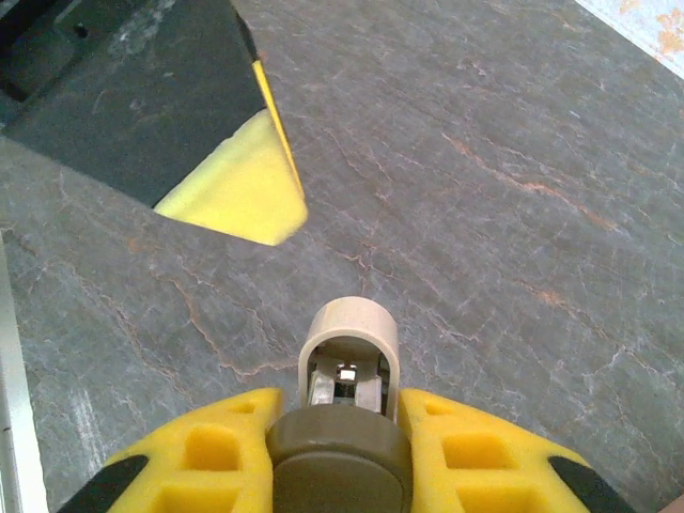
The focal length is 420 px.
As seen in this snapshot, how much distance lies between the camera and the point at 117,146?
9.3cm

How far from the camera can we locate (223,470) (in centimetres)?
6.7

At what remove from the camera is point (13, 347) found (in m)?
0.280

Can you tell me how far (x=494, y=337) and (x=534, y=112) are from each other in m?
0.262

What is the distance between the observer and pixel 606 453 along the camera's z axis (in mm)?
270

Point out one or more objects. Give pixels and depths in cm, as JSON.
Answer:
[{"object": "stapler", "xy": [350, 340], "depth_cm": 9.1}]

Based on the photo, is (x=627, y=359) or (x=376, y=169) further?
(x=376, y=169)

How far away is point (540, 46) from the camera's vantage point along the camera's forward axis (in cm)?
49.9

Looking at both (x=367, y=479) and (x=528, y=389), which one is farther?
(x=528, y=389)

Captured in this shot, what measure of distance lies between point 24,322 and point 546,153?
0.462 metres

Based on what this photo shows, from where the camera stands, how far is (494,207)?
368 millimetres

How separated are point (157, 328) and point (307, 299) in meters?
0.108

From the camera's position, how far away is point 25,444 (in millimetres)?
251

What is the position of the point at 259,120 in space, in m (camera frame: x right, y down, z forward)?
(-0.020, -0.031, 0.097)

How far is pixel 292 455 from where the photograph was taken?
65mm

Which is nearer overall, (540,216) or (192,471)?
(192,471)

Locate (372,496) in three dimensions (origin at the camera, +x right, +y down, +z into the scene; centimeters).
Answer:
(0.4, 3.9, 6.7)

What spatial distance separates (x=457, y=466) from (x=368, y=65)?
0.458 metres
